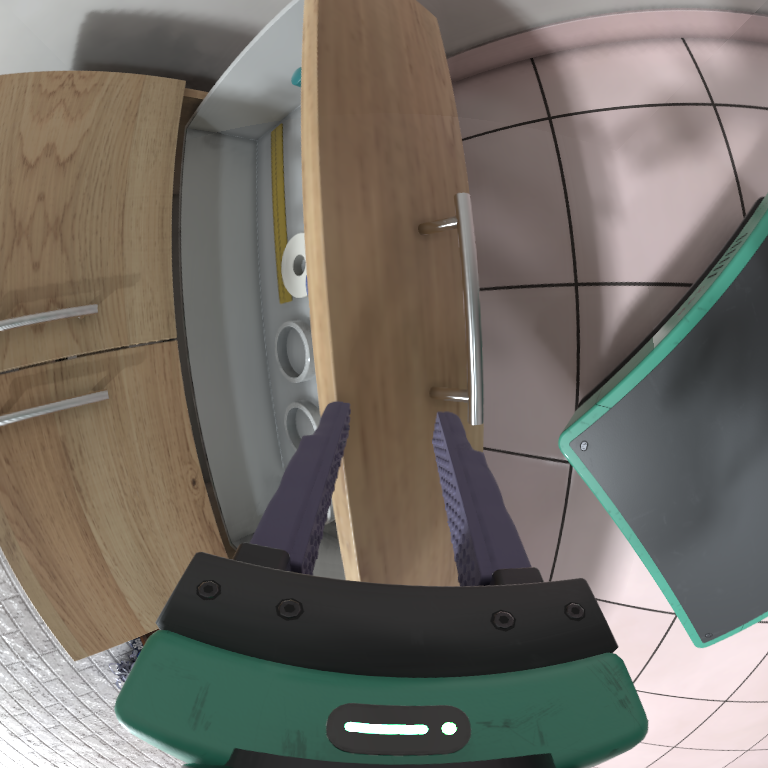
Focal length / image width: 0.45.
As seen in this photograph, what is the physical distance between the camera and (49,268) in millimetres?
241

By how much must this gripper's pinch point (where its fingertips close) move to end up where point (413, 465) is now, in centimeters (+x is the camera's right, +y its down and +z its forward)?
(1.9, 4.4, 9.1)

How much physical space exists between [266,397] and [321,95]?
486mm

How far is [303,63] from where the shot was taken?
16.0 centimetres

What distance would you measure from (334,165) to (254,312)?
407 mm

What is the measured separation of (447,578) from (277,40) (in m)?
0.65

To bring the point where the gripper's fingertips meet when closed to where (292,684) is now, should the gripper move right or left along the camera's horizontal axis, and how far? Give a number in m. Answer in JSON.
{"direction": "left", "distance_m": 0.017}

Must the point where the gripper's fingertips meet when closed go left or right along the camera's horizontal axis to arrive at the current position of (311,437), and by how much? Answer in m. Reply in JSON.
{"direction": "left", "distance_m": 0.031}

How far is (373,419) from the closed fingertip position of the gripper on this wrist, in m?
0.05

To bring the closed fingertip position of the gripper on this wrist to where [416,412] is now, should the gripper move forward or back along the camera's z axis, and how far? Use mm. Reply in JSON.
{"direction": "forward", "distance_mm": 89}

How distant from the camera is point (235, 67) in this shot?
279 mm

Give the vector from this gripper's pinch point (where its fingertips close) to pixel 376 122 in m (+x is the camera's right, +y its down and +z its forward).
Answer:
(-0.009, -0.208, 0.032)

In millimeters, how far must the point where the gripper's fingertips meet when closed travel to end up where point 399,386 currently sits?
73

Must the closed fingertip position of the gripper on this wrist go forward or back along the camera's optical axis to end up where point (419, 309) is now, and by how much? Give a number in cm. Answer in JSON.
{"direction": "forward", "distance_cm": 8.3}

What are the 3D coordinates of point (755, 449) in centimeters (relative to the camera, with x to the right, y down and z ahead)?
(35.9, 6.3, 18.8)

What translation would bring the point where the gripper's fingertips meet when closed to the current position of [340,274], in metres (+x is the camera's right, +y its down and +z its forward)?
(-0.029, -0.082, 0.023)

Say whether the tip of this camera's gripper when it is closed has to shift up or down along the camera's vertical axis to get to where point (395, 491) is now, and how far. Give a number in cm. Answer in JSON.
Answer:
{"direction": "down", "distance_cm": 6.0}

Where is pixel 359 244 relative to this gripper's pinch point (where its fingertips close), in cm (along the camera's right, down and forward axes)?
(-1.9, -10.4, 3.2)

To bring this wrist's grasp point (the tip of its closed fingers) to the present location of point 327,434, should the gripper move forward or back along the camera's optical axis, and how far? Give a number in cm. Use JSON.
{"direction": "back", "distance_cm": 3.7}

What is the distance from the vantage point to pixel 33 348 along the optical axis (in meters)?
0.24
